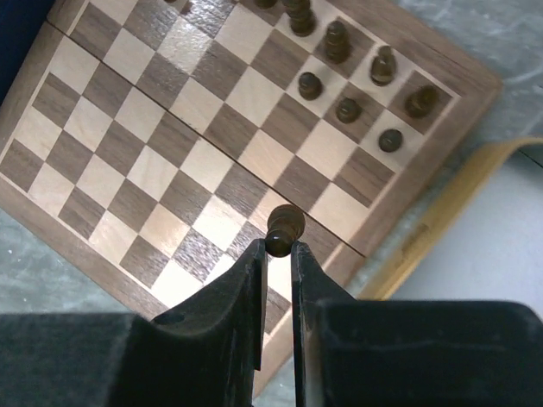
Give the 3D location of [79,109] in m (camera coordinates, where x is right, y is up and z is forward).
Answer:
(-0.141, 0.069, 0.284)

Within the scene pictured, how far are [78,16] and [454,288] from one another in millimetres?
336

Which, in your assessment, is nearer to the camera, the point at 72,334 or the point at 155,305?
the point at 72,334

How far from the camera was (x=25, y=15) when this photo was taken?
0.890 ft

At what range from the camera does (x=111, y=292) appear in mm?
296

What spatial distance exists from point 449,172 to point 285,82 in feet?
0.426

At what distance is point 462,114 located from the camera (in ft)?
0.758

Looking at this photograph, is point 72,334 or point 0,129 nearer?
point 72,334

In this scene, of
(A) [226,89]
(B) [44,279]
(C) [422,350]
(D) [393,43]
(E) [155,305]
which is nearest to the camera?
(C) [422,350]

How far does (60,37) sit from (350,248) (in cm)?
25.8

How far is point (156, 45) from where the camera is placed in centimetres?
26.7

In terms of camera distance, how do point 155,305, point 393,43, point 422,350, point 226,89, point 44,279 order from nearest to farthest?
point 422,350, point 393,43, point 226,89, point 155,305, point 44,279

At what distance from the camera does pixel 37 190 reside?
0.983 feet

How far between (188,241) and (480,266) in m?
0.212

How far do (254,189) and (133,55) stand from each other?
0.128 m

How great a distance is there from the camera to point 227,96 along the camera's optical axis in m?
0.260

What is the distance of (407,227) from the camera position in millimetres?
261

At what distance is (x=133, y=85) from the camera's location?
27.3cm

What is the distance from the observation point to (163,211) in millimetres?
279

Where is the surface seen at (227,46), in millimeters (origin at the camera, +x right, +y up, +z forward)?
(-30, 107, 257)

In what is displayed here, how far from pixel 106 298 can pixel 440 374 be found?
34.1 centimetres

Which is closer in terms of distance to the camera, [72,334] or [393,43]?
[72,334]

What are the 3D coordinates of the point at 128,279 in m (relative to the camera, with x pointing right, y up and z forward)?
(-0.108, -0.058, 0.292)
